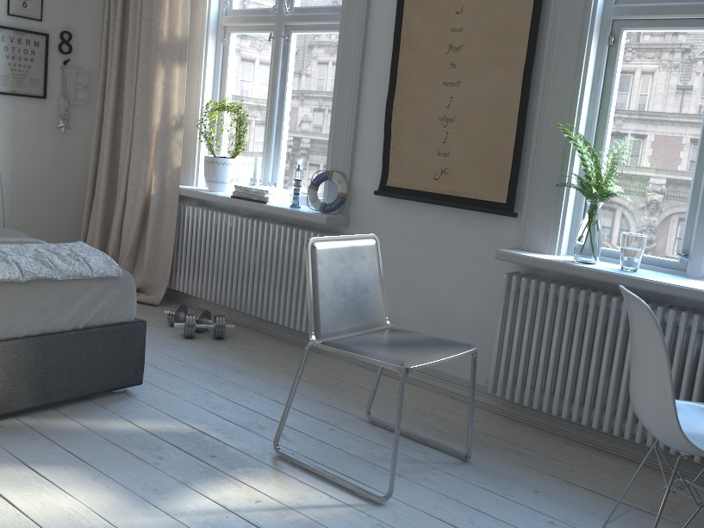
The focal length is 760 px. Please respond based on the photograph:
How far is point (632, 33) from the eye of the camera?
3157mm

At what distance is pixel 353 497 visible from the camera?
2525 mm

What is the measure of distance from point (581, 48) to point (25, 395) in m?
2.58

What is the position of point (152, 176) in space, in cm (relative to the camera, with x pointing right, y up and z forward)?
(-121, 53, 461)

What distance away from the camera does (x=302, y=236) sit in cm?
405

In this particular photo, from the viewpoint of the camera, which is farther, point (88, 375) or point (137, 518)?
point (88, 375)

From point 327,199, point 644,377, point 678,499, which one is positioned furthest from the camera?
point 327,199

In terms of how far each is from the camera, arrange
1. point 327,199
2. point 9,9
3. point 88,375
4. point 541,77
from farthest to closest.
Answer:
1. point 9,9
2. point 327,199
3. point 541,77
4. point 88,375

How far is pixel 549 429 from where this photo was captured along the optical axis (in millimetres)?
3318

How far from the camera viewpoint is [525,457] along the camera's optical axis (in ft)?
9.87

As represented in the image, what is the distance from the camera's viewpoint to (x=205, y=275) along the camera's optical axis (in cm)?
455

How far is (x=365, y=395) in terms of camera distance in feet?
11.5

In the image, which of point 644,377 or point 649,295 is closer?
point 644,377

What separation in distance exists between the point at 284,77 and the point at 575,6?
1.79 m

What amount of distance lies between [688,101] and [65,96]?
3.85 meters

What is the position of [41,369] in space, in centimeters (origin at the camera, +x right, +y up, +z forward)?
(-117, -40, 287)

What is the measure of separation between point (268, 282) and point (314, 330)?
1557 mm

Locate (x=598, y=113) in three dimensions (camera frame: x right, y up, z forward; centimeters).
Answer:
(104, 64, 323)

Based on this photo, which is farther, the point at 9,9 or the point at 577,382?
the point at 9,9

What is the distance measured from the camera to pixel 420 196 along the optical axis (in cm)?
368

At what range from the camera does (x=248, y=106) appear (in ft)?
15.1

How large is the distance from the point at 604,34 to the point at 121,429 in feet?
8.19

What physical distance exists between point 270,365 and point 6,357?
4.47 feet
